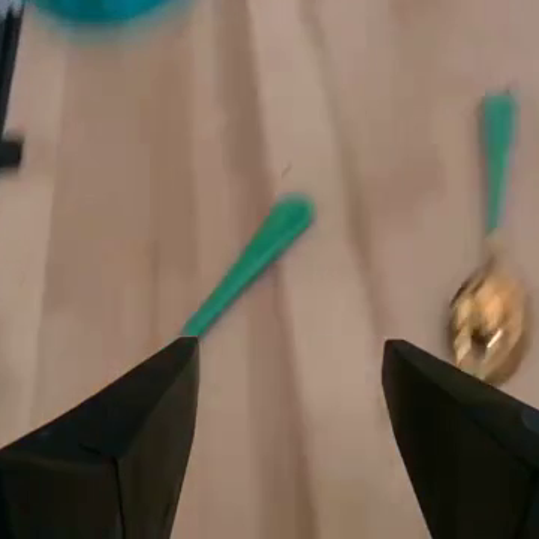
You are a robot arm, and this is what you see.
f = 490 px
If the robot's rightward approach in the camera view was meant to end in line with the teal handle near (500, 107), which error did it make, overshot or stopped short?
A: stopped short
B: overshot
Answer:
A
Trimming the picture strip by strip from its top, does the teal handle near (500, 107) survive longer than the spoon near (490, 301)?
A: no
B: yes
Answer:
A
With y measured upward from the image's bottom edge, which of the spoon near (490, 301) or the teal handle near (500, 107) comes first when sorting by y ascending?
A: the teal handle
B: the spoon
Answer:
B
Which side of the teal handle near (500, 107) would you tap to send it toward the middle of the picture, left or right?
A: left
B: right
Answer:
B
